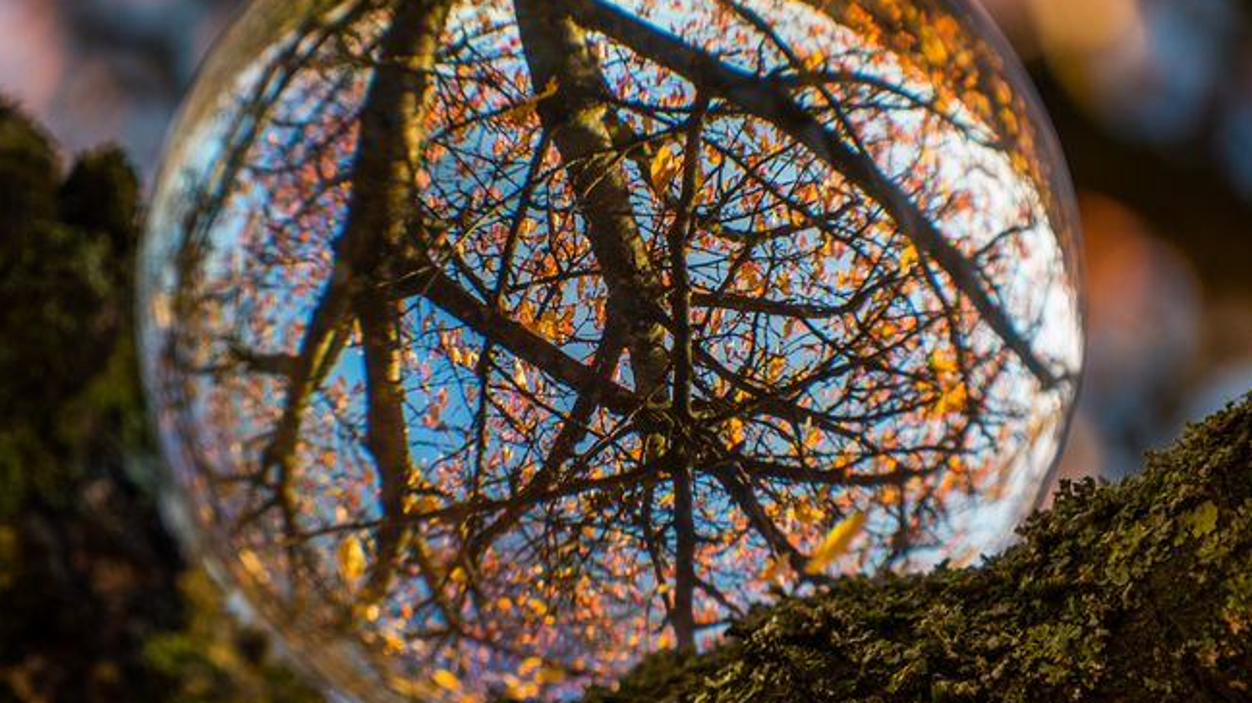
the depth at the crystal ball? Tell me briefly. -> 195 mm from the camera.
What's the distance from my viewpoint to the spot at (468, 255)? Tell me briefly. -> Roughly 198 mm.
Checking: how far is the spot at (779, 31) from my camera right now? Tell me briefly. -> 207 mm, roughly.
